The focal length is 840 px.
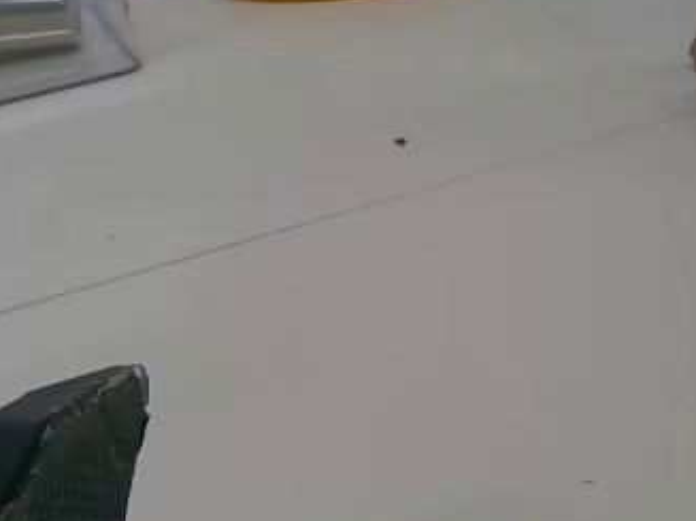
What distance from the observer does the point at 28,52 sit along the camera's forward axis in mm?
489

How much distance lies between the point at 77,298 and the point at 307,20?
300 millimetres

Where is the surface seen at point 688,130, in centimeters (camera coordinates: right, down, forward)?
(12.6, -4.8, 31.2)

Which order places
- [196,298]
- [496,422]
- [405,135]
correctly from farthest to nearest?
1. [405,135]
2. [196,298]
3. [496,422]

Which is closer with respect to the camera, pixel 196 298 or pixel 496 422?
pixel 496 422

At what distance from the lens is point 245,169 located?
1.086 feet

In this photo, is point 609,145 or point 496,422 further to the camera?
point 609,145

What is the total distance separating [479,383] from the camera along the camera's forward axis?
0.663 feet

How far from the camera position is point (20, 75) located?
0.471 meters

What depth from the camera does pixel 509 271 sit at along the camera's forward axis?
0.245 m

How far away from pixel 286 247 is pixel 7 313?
8.8 cm

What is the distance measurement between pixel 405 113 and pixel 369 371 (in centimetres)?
17.5

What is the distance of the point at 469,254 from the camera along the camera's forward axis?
256 millimetres

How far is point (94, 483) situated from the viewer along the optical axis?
0.085 metres

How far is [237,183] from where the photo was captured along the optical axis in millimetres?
320

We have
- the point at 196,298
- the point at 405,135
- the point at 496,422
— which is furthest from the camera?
the point at 405,135

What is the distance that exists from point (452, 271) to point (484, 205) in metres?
0.043

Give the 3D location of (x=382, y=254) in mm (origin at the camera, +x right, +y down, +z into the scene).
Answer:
(11, -2, 263)

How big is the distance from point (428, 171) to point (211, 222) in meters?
0.080

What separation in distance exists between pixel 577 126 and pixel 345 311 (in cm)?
14.4

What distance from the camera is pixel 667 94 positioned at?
0.345 metres

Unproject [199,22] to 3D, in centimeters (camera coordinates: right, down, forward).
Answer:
(-9.2, -14.7, 53.4)

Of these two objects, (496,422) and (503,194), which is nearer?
(496,422)
